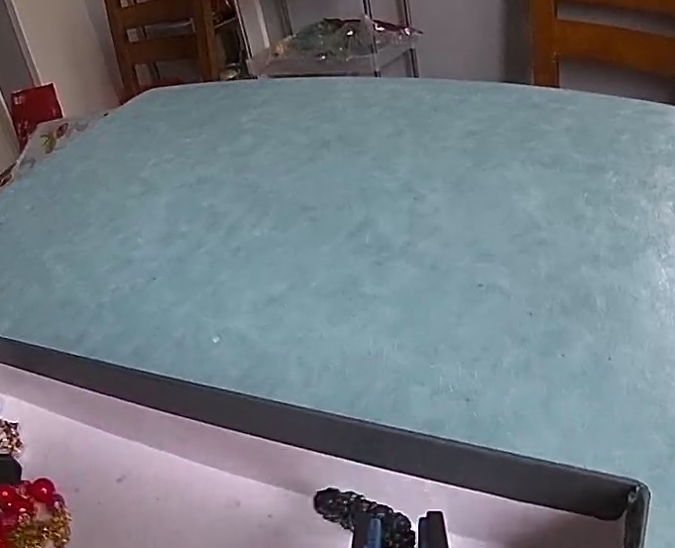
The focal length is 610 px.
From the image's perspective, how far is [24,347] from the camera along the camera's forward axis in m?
0.21

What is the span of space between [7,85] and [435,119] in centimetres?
245.4

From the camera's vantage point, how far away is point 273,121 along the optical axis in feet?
1.47

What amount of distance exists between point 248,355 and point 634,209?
195 mm

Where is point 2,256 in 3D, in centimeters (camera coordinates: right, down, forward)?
(-23.5, -2.2, 38.3)

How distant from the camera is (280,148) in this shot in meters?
0.40

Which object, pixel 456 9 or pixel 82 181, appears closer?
pixel 82 181

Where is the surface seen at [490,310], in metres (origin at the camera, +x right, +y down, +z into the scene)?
(0.060, 0.014, 0.235)

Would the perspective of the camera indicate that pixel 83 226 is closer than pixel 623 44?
Yes

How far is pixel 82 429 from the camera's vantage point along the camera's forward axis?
0.22m

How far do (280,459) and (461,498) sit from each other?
57mm

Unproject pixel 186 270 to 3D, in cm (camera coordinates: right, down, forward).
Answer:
(-7.7, -0.4, 30.6)

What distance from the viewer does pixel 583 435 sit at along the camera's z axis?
0.588ft

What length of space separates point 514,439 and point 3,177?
11.194 feet

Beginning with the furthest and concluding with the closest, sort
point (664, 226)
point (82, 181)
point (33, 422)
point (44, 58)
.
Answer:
point (44, 58) > point (82, 181) > point (664, 226) > point (33, 422)

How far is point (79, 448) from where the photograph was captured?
0.709 feet

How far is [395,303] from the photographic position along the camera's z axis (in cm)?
25.0

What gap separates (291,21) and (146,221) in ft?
3.85

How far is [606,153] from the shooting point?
0.32 meters

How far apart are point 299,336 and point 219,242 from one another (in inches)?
3.85

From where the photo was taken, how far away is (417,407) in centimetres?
20.4

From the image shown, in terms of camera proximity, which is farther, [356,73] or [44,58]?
[44,58]

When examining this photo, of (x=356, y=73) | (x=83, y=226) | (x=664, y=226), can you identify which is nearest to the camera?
(x=664, y=226)
